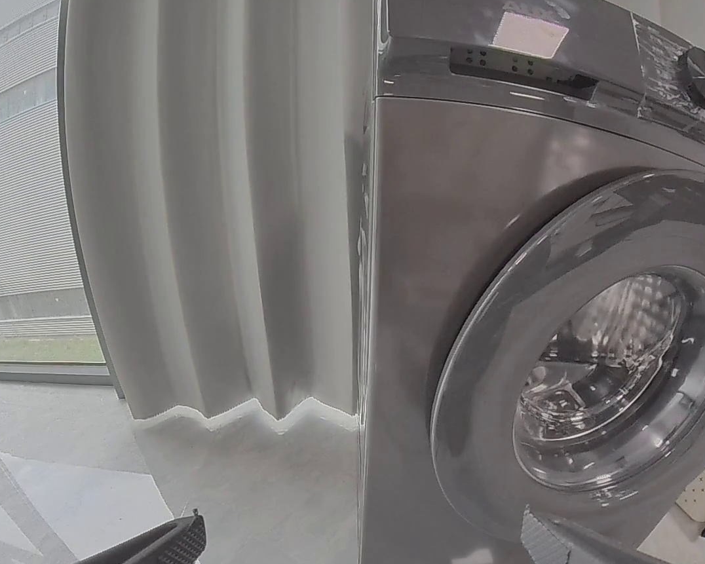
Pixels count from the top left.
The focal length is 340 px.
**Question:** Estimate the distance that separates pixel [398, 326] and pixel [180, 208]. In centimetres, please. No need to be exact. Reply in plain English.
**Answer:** Taking depth into account, pixel [398, 326] and pixel [180, 208] are 66 cm apart.

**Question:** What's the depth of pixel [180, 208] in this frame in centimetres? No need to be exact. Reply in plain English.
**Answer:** From the viewpoint of this photo, pixel [180, 208] is 75 cm away.

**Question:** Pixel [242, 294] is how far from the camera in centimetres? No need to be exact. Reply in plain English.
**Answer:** Seen from the camera, pixel [242, 294] lies at a depth of 84 cm.

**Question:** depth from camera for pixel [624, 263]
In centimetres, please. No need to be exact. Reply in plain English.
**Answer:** In this image, the depth of pixel [624, 263] is roughly 25 cm.

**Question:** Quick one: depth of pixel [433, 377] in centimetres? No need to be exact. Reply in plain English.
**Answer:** In this image, the depth of pixel [433, 377] is roughly 31 cm.

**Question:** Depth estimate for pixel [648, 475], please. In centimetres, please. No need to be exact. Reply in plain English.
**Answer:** Along the camera's viewing axis, pixel [648, 475] is 32 cm out.

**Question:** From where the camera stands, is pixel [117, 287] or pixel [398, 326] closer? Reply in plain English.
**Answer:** Between pixel [117, 287] and pixel [398, 326], the one that comes first in depth is pixel [398, 326].

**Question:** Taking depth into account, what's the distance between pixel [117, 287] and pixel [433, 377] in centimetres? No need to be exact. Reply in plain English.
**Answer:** The actual distance between pixel [117, 287] and pixel [433, 377] is close to 85 cm.

